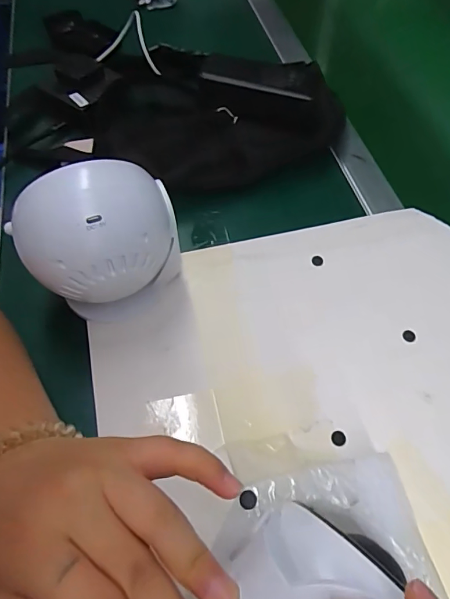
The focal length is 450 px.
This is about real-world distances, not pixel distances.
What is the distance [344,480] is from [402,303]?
175mm

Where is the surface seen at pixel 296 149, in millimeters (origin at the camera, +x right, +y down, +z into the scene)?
(72, -151, 441)

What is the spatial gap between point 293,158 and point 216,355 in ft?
0.707

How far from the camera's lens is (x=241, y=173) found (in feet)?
1.447

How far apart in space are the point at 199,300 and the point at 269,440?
0.133 metres

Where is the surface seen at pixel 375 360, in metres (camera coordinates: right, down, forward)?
(0.121, 0.049, 0.358)

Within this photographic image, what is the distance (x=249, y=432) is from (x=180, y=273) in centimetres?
14.8

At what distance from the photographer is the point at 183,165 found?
44.9 centimetres

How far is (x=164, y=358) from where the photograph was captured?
352mm

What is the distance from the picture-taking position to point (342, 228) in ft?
1.395

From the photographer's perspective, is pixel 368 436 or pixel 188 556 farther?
pixel 368 436

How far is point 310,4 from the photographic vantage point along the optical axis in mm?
932

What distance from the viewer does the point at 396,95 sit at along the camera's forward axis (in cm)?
146.2

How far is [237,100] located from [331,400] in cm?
33.4

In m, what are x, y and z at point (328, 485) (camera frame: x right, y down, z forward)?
(0.062, 0.111, 0.270)

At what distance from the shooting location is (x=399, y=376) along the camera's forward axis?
350 millimetres

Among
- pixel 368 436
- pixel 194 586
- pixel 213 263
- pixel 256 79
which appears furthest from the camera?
pixel 256 79

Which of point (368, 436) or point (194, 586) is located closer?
point (194, 586)

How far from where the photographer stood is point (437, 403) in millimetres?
337

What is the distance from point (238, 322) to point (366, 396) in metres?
0.117

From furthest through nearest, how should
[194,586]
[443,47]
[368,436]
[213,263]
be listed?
[443,47] → [213,263] → [368,436] → [194,586]

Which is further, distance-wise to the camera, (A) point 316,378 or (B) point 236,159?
(B) point 236,159

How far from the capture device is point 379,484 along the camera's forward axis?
0.268 m
